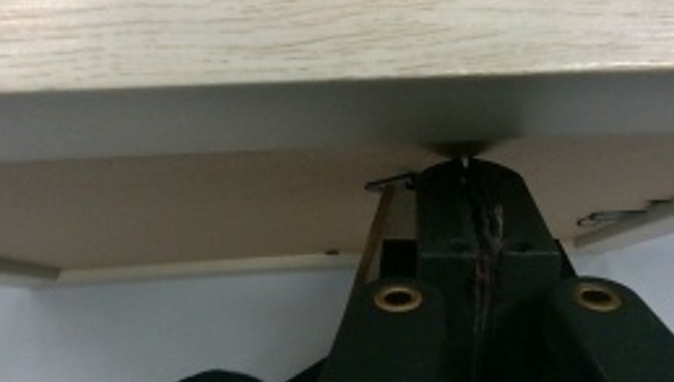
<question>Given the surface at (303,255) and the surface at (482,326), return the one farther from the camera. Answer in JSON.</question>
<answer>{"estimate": "surface at (303,255)"}</answer>
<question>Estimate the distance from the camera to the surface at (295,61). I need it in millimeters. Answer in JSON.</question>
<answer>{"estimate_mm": 64}</answer>
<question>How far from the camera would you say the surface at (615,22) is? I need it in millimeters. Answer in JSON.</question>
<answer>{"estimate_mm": 66}</answer>
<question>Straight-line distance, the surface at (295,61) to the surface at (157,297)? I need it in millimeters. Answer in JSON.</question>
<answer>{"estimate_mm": 203}</answer>
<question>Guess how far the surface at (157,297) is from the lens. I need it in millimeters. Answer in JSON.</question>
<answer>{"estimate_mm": 246}</answer>
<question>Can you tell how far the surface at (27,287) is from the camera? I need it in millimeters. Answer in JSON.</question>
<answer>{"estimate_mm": 246}</answer>
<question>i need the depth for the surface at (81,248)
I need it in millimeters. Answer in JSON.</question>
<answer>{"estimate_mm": 217}</answer>
